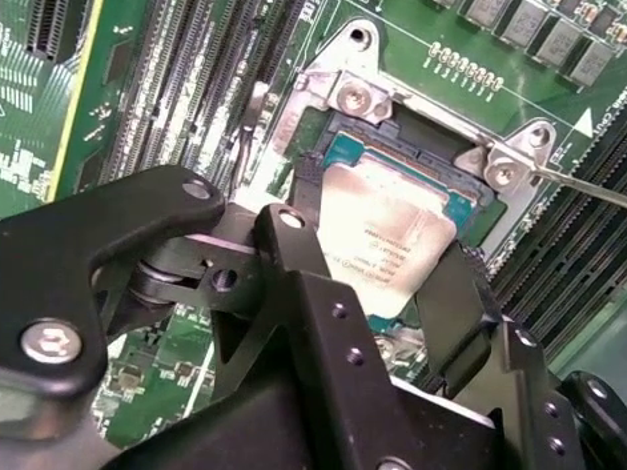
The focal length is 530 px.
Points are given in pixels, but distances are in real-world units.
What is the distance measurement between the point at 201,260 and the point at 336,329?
1.41 inches

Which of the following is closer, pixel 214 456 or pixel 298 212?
pixel 214 456

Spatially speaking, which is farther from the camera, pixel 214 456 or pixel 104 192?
pixel 104 192

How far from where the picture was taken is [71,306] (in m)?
0.07

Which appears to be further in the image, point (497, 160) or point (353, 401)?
point (497, 160)

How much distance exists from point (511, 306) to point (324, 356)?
116 mm

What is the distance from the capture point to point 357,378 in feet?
0.24

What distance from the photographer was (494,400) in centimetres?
9.6

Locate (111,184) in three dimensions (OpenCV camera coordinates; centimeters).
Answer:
(-3.6, -0.9, 9.7)

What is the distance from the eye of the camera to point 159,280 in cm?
10.3

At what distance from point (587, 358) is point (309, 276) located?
135mm

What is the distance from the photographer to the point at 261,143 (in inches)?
5.79

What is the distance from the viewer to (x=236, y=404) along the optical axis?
7.0 cm

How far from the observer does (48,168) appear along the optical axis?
0.15 metres

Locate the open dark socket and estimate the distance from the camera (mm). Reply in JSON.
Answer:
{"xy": [400, 144], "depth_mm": 144}

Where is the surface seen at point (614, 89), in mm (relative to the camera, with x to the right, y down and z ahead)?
(80, -39, 138)

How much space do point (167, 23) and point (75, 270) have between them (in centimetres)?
8.1

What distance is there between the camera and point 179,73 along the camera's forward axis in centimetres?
13.8
